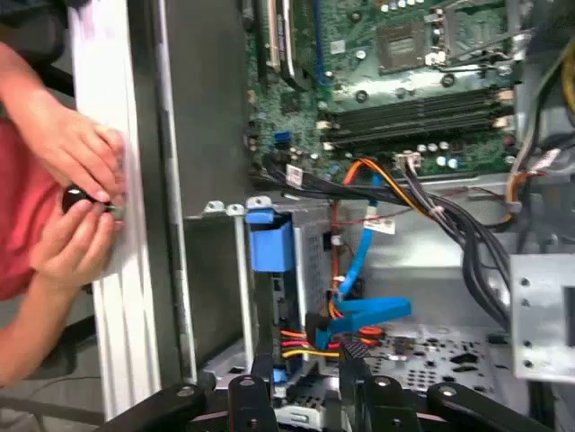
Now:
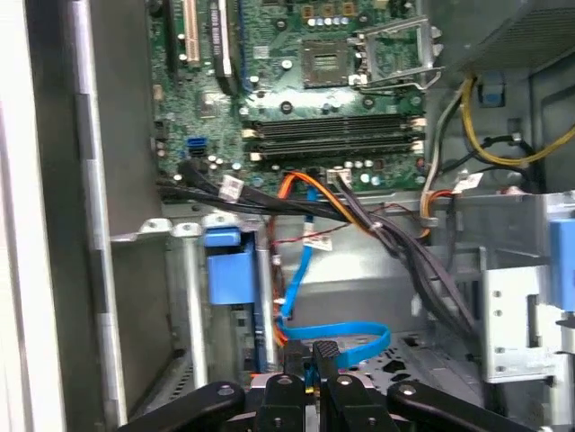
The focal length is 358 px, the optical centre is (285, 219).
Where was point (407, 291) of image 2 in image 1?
hidden
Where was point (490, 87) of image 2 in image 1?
out of view
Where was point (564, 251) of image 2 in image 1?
out of view
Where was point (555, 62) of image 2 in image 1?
out of view
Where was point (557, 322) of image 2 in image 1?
out of view
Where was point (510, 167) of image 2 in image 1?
out of view
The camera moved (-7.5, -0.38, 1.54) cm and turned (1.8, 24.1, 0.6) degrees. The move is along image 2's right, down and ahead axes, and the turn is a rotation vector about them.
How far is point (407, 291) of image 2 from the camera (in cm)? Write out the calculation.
Same point in image 1: hidden, so can't triangulate
Depth ≈ 35.0 cm
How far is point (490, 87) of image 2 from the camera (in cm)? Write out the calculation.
Same point in image 1: out of view, so can't triangulate
Depth ≈ 33.5 cm
